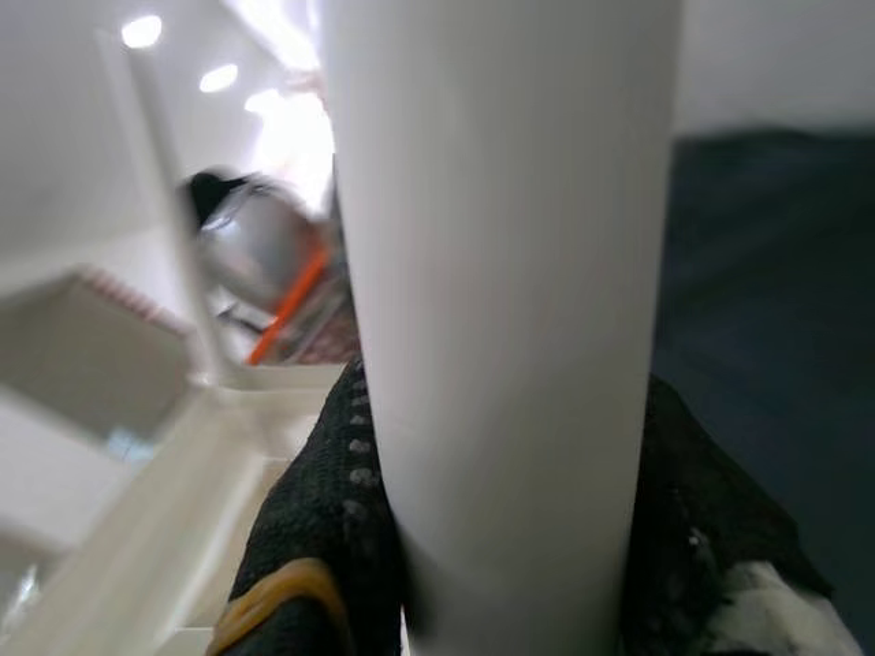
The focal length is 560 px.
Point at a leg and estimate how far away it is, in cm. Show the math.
Location: (505, 313)
Opposite edges: (361, 328), (652, 328)
Apparent span = 652 − 361 = 291 px
Real span ≈ 3.0 cm
Depth = focal length × real span ÷ apparent span = 560 × 3.0 ÷ 291 = 5.8 cm
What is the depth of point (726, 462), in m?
0.062
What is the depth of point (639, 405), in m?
0.056
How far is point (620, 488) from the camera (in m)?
0.057
